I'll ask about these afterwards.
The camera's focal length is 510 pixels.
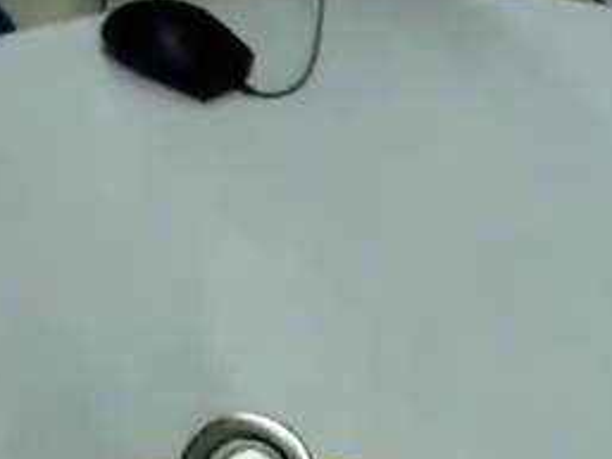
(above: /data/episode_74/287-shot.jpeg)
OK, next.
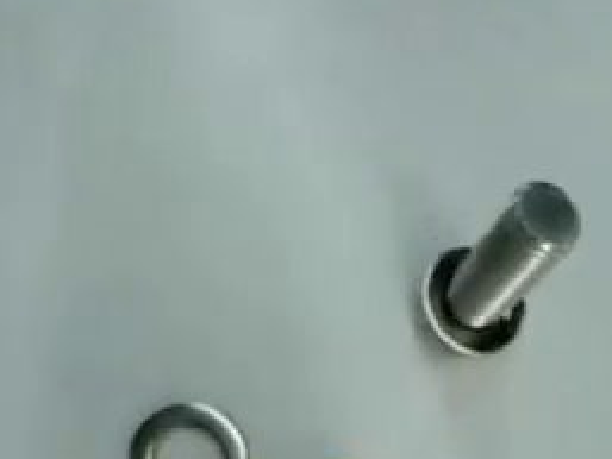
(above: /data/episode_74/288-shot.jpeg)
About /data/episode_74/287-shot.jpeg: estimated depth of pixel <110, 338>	8.1 inches
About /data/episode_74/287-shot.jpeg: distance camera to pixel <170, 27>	11.6 inches
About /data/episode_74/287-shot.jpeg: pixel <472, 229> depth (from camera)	10.9 inches
